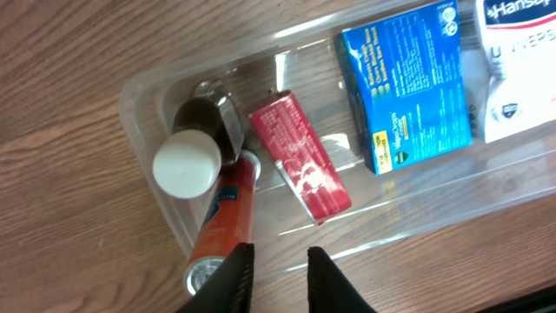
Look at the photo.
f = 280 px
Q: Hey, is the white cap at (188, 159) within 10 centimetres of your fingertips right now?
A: yes
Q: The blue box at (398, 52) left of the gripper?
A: no
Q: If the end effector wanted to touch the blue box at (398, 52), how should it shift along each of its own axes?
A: 8.5 centimetres to the right / 5.1 centimetres up / 14.0 centimetres forward
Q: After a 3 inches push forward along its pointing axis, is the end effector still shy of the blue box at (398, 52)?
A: yes
